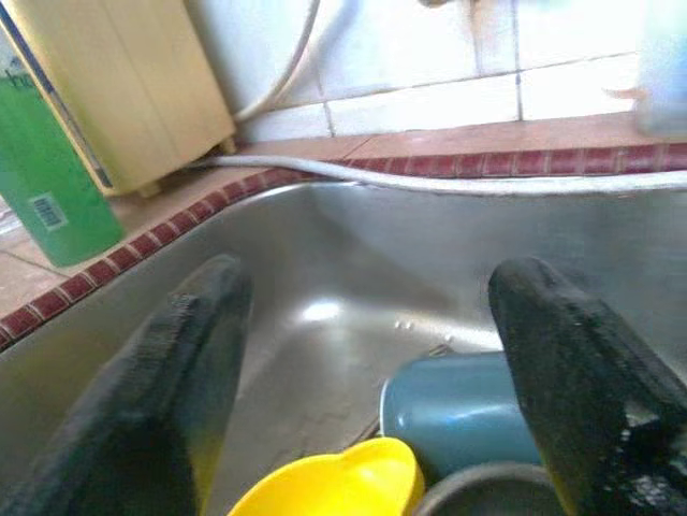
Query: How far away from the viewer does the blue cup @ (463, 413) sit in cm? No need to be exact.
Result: 22
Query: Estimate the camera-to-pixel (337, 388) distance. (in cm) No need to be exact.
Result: 37
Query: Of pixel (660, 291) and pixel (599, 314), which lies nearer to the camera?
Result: pixel (599, 314)
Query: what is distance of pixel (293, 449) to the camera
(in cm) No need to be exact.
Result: 33
